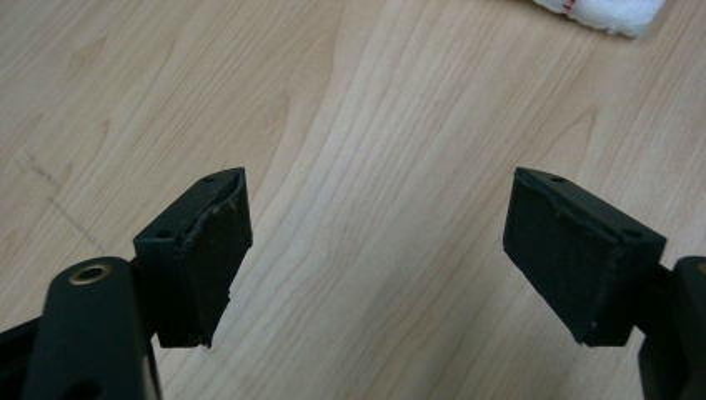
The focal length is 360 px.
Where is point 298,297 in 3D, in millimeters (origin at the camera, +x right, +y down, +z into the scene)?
(-22, 40, 148)

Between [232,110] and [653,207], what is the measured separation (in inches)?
7.46

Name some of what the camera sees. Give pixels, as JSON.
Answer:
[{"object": "cloth", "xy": [606, 14]}]

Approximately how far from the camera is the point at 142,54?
0.231 m

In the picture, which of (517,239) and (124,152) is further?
(124,152)

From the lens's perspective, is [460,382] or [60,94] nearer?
[460,382]

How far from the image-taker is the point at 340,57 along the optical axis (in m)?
0.186

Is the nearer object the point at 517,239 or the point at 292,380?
the point at 517,239

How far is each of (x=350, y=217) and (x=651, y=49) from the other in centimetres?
14.0

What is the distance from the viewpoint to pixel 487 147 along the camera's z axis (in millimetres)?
149

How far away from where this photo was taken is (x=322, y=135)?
17.2cm

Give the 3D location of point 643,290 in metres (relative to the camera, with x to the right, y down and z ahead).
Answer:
(0.056, 0.017, 0.069)

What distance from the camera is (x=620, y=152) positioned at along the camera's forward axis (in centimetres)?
13.5

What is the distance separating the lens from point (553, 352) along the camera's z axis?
11.9cm

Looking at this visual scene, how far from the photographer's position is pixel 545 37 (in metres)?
0.160

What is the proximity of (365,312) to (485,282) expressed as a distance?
0.151 ft

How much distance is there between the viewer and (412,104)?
166 millimetres

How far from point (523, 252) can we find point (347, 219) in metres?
0.078
